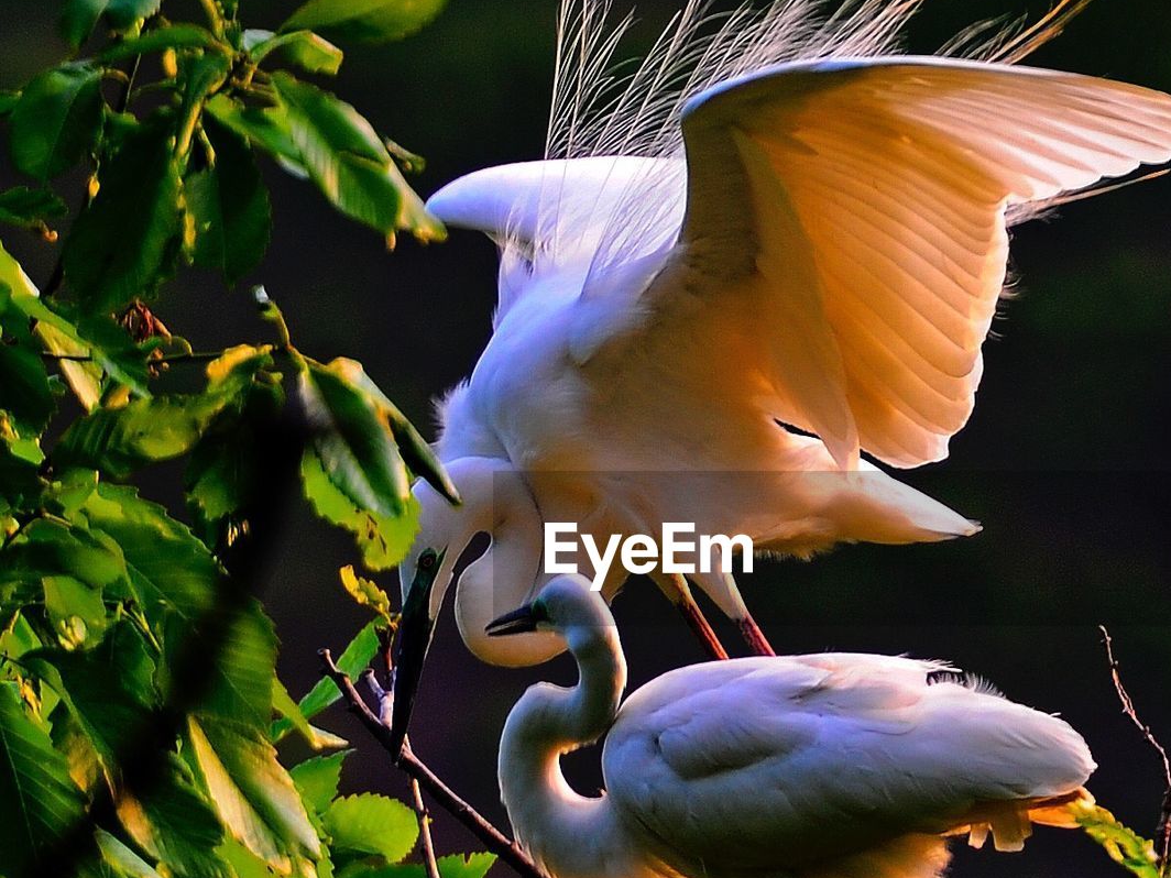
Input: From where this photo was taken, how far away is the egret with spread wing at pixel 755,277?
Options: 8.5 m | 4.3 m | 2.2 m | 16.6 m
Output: 2.2 m
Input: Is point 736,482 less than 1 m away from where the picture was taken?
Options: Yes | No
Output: No
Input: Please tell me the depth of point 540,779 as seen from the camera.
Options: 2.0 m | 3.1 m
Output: 2.0 m
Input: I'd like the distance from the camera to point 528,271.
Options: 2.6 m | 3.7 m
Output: 2.6 m
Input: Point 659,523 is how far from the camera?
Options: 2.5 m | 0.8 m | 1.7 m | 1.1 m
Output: 2.5 m
